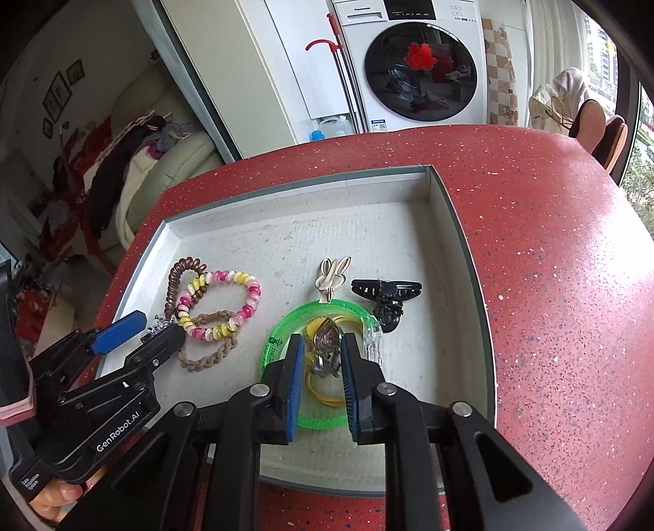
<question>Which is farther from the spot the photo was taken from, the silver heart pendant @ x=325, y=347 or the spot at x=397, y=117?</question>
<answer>spot at x=397, y=117</answer>
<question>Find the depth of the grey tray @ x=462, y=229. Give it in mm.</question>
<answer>131</answer>
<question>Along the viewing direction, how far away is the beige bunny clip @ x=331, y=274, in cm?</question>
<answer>17.0</answer>
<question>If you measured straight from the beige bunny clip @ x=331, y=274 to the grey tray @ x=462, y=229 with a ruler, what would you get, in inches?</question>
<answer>3.6</answer>
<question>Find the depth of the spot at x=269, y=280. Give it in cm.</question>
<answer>19.3</answer>
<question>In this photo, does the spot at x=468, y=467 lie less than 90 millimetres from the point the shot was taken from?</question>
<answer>Yep</answer>
